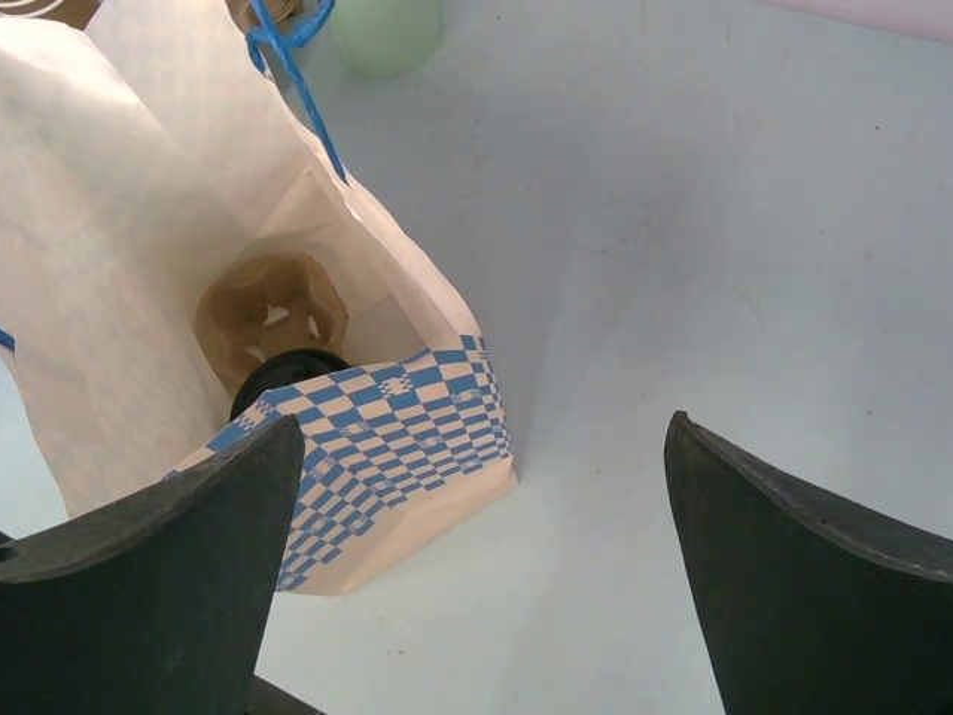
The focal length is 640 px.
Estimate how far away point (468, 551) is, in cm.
45.7
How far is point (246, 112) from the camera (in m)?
0.367
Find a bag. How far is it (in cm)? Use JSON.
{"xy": [137, 160], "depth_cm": 37.4}
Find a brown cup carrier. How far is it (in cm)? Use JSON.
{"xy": [270, 309], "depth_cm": 52.9}
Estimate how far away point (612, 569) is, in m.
0.443
